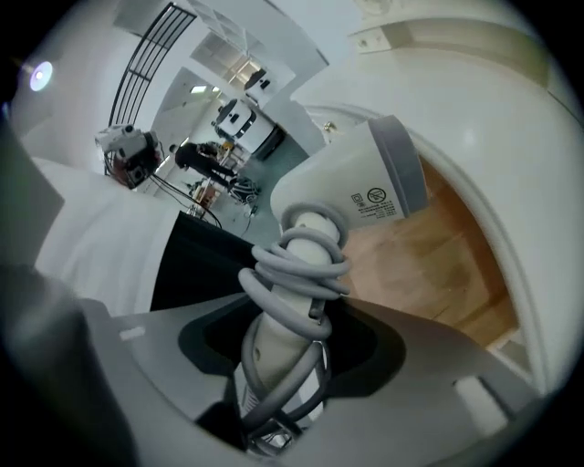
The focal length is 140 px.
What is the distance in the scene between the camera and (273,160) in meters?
2.06

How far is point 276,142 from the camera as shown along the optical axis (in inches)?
83.20

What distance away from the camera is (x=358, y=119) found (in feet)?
0.70

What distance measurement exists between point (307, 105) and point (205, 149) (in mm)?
3795

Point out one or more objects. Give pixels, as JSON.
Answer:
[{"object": "hair dryer", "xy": [351, 188]}]

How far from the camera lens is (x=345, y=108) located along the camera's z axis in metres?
0.21

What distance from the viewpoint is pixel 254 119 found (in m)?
1.79

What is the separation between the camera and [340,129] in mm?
336

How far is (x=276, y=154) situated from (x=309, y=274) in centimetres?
236.3

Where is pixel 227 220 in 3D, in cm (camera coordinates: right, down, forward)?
(-122.7, -18.8, 247.7)

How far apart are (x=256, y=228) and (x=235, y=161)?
2.50 metres

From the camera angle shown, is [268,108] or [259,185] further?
[259,185]

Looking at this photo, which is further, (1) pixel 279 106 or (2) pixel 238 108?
(2) pixel 238 108

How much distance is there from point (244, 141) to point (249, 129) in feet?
0.84

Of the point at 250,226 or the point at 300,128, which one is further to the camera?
the point at 250,226

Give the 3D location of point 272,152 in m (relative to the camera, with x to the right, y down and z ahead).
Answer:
(-0.344, -1.346, 2.199)

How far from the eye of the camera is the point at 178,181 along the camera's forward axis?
3.49 m

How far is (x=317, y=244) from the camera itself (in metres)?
0.09
